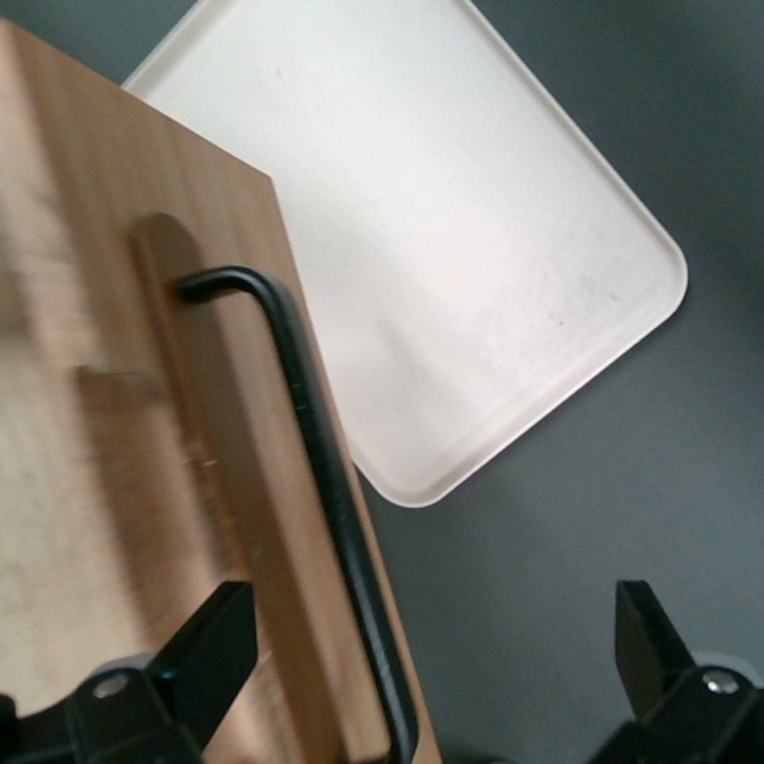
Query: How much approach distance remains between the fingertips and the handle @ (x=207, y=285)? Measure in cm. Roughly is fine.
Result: Approximately 4 cm.
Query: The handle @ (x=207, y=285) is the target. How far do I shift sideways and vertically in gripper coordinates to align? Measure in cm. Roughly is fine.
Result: 7 cm to the left, then 8 cm up.
